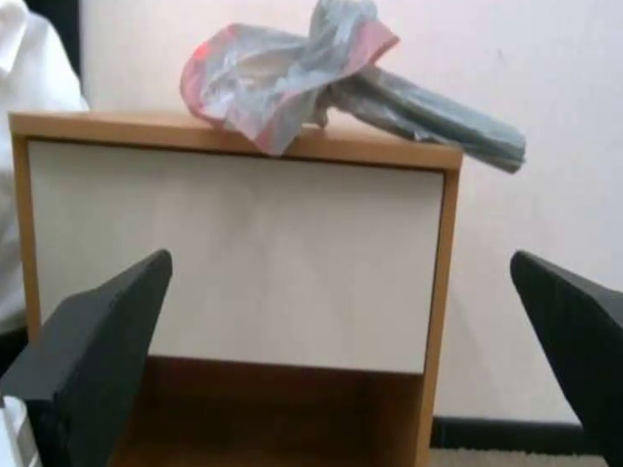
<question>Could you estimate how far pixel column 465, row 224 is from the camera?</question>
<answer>708 mm</answer>
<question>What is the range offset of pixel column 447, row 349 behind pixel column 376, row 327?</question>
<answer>361 mm</answer>
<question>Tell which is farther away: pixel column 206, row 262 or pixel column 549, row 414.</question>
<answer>Pixel column 549, row 414</answer>
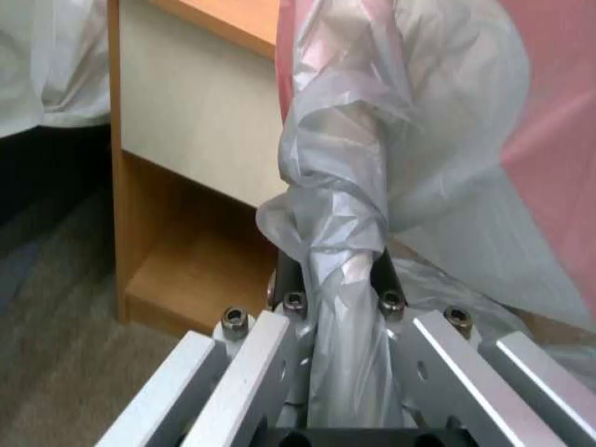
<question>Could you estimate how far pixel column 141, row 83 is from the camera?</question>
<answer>367 mm</answer>
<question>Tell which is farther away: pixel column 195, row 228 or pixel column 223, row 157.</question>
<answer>Pixel column 195, row 228</answer>
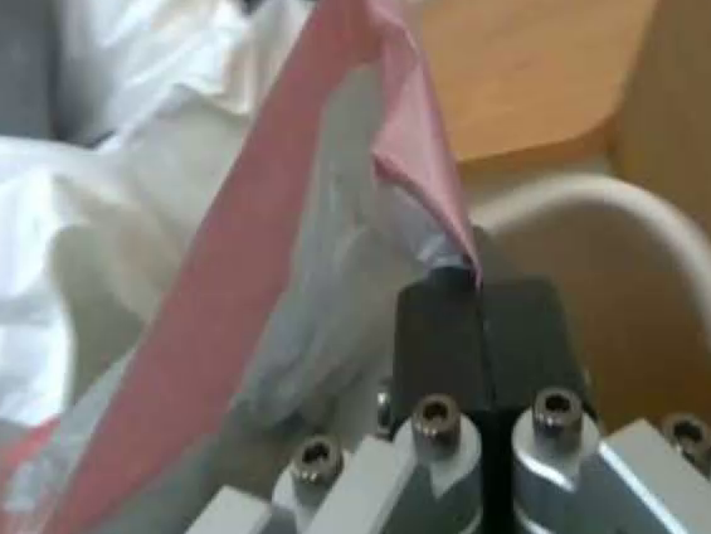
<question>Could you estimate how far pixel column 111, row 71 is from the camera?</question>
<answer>740 mm</answer>
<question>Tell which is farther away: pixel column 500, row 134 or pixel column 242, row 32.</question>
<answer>Pixel column 242, row 32</answer>
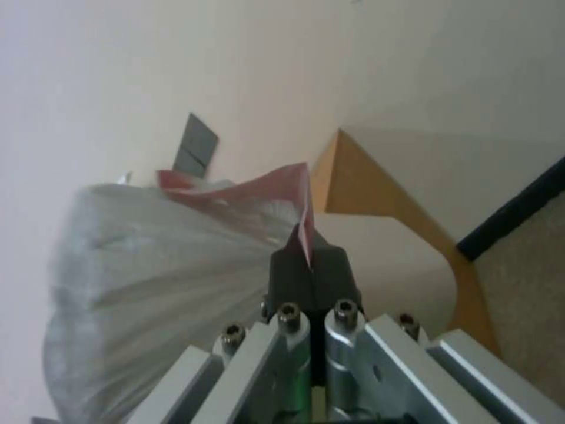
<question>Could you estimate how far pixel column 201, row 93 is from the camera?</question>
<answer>739 mm</answer>
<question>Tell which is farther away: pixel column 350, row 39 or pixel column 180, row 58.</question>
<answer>Pixel column 180, row 58</answer>
